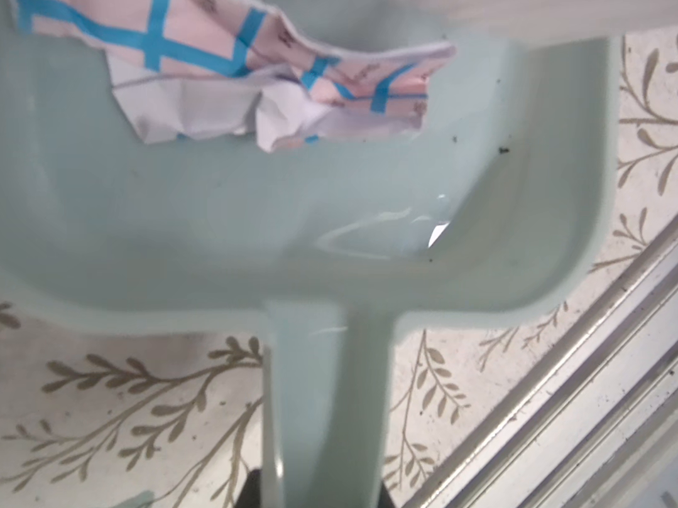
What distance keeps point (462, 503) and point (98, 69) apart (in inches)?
6.94

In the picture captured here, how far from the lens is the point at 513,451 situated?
16.5 cm

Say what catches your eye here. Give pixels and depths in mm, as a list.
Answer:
- dustpan (202, 216): 91 mm

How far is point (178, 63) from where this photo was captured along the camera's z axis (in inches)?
3.23

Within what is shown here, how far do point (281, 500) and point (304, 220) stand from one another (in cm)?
5.3

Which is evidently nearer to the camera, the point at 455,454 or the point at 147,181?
the point at 147,181

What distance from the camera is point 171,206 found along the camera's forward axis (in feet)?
0.29

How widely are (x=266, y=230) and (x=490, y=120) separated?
59 mm

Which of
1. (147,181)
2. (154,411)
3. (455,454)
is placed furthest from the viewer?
(455,454)

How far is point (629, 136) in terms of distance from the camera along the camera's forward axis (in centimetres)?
13.8

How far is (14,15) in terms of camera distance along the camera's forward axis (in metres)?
0.07

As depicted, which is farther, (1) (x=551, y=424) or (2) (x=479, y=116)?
(1) (x=551, y=424)

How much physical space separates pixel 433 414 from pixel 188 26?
129 mm

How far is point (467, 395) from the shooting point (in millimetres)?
149

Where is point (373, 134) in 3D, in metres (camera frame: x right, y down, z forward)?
(0.007, -0.025, 0.094)

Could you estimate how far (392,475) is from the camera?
0.15 m

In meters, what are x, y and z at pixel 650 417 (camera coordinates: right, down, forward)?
(0.128, 0.064, 0.184)

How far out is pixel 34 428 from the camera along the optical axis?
10.5 centimetres
